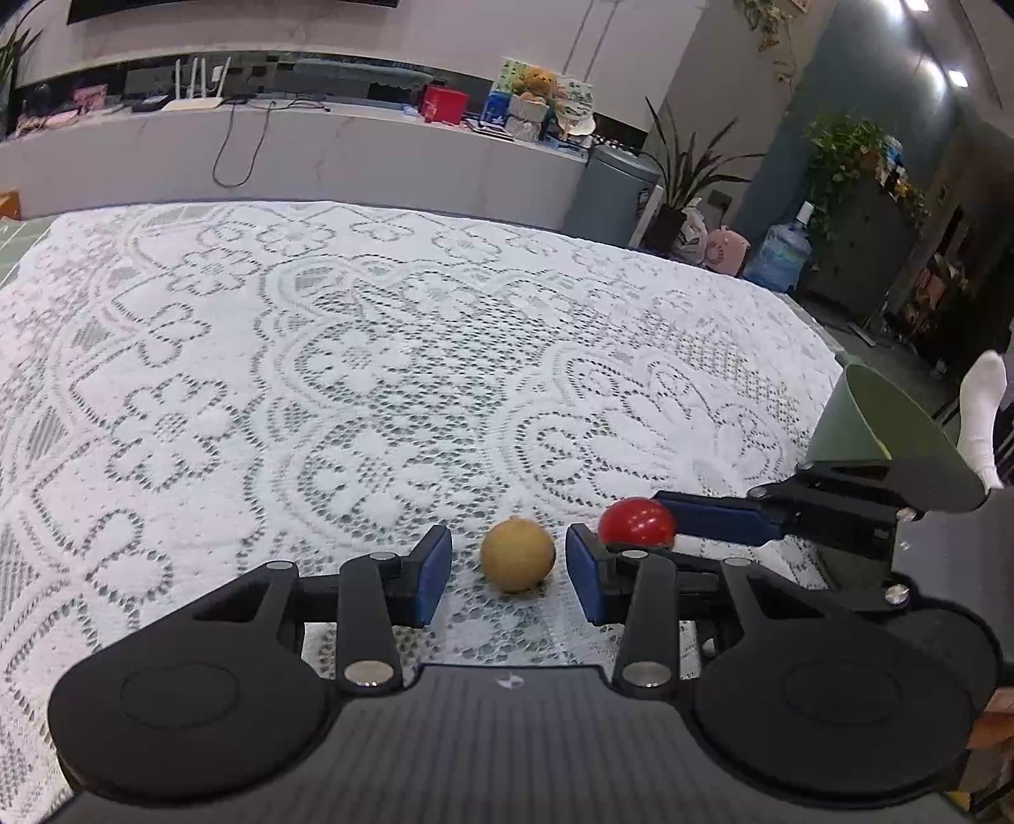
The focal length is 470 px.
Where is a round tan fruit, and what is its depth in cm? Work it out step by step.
Pixel: (517, 555)
Edges: (494, 587), (539, 523)
Apparent span = √((539 - 494)² + (587 - 523)²) = 78 px
Real span ≈ 2.8 cm
Distance = focal length · real span / apparent span = 470 · 2.8 / 78 = 16.9 cm
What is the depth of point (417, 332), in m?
0.267
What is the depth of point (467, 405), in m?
0.235
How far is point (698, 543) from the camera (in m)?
0.212
